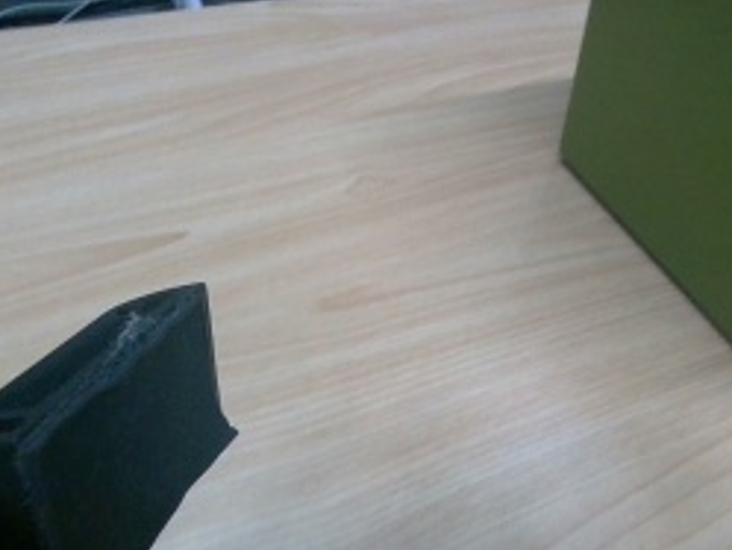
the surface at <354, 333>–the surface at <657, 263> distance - 11.6 cm
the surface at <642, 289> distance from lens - 21.9 cm
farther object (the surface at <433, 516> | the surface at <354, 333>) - the surface at <354, 333>
